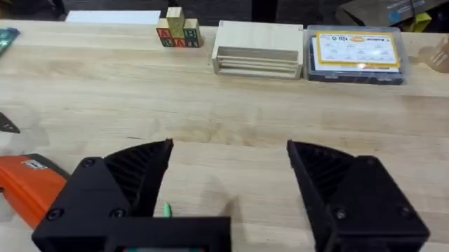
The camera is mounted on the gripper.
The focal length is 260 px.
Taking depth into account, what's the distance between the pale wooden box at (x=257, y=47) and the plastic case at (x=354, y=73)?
approx. 20.1 centimetres
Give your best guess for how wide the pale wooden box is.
approx. 11.9 centimetres
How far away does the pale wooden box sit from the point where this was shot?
approx. 53.4 centimetres
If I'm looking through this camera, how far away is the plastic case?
approx. 51.4 centimetres
